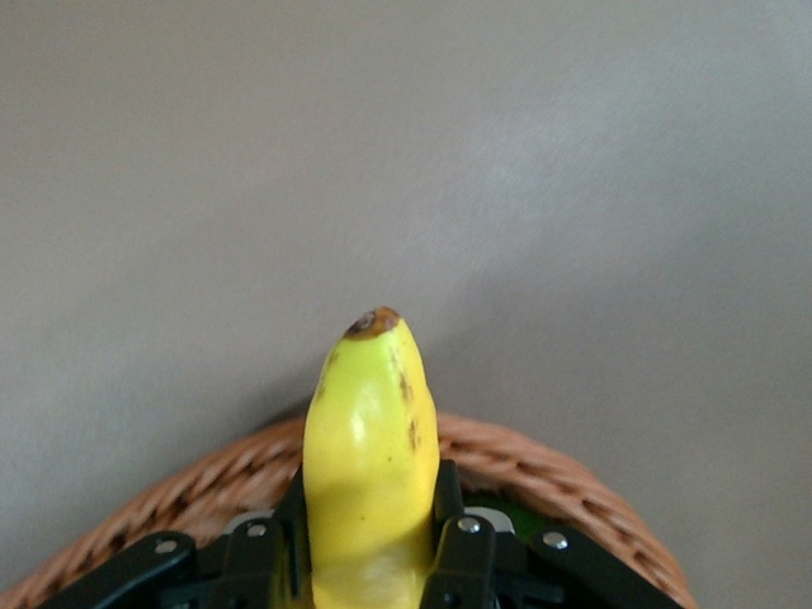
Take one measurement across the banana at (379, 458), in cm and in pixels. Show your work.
Real size ≈ 3.6 cm
Edge pixels: (303, 458), (438, 458)
Apparent size = 438 - 303 = 135 px
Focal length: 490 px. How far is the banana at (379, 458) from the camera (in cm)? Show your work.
Distance from the camera = focal length · real size / apparent size = 490 · 3.6 / 135 = 13.1 cm
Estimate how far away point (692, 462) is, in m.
0.246
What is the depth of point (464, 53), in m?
0.235
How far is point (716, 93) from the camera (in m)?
0.246
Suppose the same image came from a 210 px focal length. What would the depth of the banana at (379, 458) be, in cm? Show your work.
Distance from the camera = focal length · real size / apparent size = 210 · 3.6 / 135 = 5.6 cm
